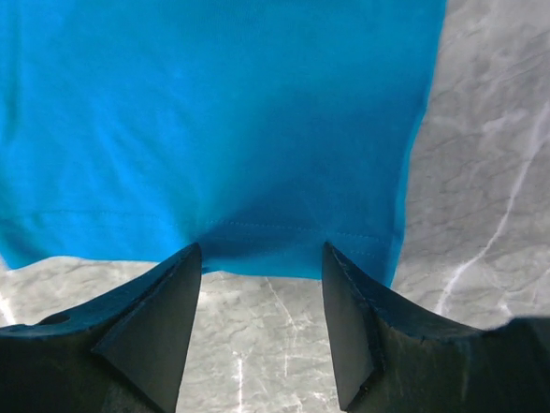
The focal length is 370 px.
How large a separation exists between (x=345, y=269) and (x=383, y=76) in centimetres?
6.2

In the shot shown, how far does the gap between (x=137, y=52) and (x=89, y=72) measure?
0.02 m

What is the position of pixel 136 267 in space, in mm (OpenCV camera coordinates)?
(-64, 28, 168)

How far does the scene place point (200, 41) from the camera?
117 millimetres

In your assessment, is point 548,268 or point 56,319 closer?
point 56,319

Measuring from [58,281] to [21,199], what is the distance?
47mm

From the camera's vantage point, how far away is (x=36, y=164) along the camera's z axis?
0.476 feet

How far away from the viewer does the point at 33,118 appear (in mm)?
136

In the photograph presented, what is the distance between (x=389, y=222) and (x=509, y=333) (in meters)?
0.11

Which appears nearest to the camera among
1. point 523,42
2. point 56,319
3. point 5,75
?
point 56,319

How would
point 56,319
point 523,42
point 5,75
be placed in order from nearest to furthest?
point 56,319 → point 523,42 → point 5,75

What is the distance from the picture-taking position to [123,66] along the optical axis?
12.4cm

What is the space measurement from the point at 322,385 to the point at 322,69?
159 mm

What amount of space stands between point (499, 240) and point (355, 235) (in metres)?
0.05

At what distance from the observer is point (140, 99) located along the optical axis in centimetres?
12.8

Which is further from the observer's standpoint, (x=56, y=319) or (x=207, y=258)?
(x=207, y=258)

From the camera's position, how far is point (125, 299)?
91 millimetres

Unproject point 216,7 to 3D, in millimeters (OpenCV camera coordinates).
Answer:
(-18, -61, 111)

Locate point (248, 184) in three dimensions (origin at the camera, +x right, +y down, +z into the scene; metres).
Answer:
(-0.010, -0.009, 0.140)

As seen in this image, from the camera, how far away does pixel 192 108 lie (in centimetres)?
12.8

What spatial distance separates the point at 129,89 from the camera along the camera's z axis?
0.13 metres

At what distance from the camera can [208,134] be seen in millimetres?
133
